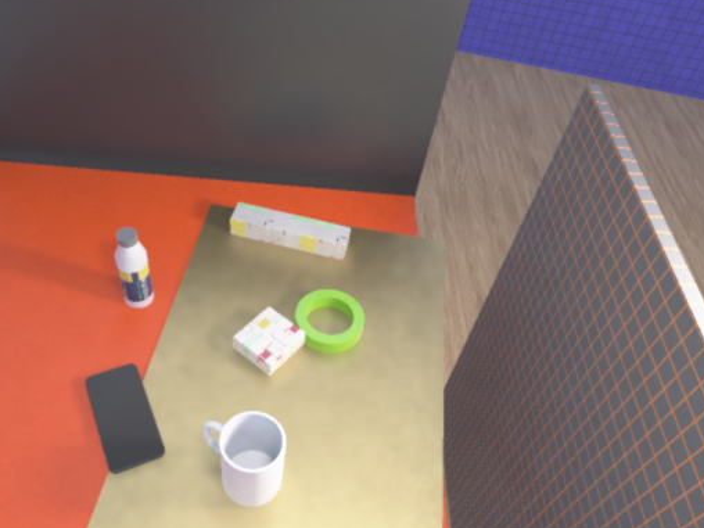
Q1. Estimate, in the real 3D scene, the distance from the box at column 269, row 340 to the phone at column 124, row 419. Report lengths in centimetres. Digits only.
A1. 24

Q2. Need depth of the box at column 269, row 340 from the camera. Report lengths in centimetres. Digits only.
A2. 92

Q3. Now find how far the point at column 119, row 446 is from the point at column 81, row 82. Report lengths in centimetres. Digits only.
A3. 66

